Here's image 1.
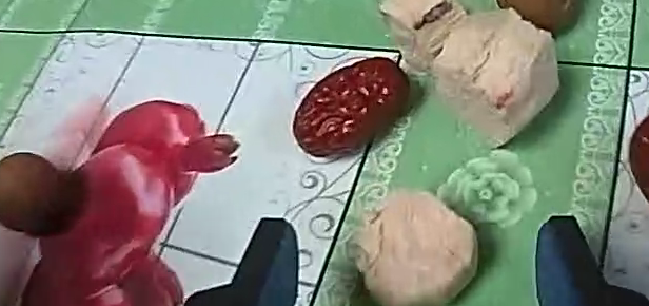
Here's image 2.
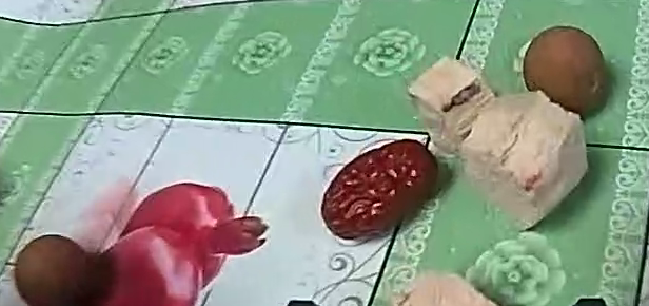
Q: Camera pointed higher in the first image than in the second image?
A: No
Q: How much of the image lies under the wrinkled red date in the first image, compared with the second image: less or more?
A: More
